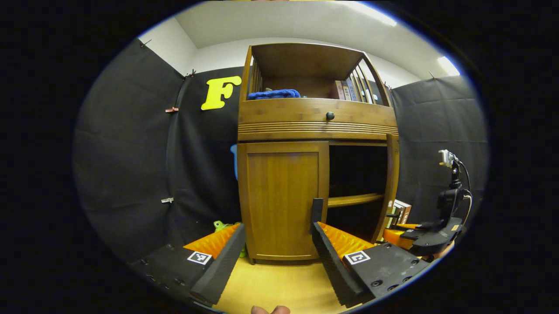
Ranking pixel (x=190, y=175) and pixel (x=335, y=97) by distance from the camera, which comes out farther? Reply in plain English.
Pixel (x=190, y=175), I'd say.
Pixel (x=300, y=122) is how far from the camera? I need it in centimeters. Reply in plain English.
Depth: 39.3 cm.
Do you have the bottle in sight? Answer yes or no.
no
